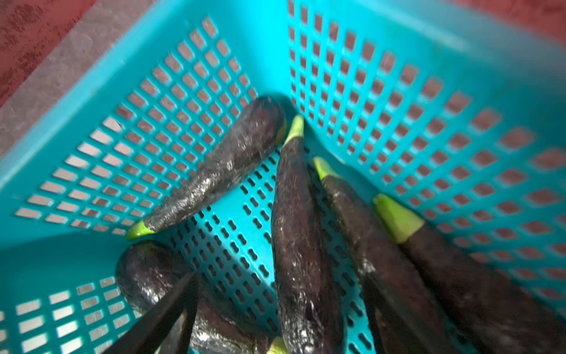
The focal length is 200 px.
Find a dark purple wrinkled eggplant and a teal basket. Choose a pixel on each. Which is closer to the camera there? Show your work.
Dark purple wrinkled eggplant: pixel (378, 258), depth ≈ 11.5 cm
Teal basket: pixel (427, 92), depth ≈ 8.5 cm
Compare the depths: 8.5 < 11.5
Closer to the camera: teal basket
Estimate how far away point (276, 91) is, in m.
0.175
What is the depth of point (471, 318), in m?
0.101
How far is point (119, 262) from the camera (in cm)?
15.3
